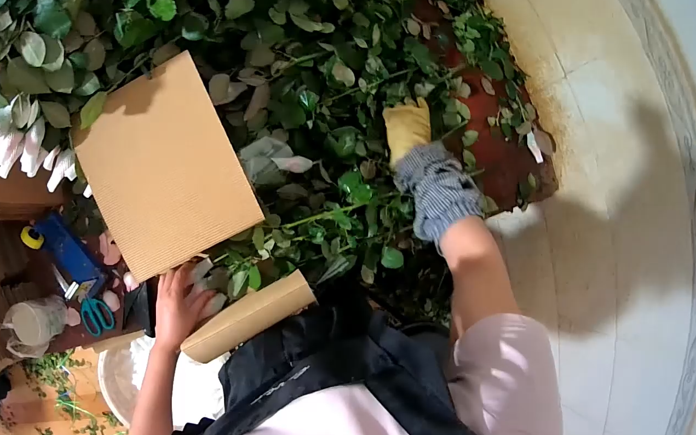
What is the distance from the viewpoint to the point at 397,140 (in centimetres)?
58.5

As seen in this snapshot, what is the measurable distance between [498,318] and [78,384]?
76.36 inches

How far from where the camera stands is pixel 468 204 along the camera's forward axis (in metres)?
0.470

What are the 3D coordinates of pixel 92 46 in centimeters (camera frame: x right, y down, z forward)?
(-30.7, -22.8, 29.3)

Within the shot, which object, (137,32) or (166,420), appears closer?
(137,32)

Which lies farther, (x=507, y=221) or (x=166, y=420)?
(x=507, y=221)

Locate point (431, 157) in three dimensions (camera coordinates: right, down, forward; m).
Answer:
(0.134, -0.094, 0.516)

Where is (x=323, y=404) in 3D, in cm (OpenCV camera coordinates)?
(-1.4, 14.7, 23.6)

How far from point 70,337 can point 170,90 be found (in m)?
0.584

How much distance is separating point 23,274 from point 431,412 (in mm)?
789

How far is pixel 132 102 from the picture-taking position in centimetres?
38.4

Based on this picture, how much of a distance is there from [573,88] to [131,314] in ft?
3.709

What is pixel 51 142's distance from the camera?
33.1 centimetres

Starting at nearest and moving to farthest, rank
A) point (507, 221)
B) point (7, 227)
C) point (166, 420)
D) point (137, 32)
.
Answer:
point (137, 32), point (166, 420), point (7, 227), point (507, 221)

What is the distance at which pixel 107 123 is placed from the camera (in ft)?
1.237

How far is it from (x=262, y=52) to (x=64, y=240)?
552 mm

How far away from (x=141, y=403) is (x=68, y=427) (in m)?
1.701

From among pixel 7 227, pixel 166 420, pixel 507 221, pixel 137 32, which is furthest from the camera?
pixel 507 221

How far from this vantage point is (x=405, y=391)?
216 mm

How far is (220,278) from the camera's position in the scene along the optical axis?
20.49 inches

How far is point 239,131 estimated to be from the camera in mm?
518

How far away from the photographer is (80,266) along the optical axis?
1.672ft

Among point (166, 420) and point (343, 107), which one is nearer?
point (166, 420)
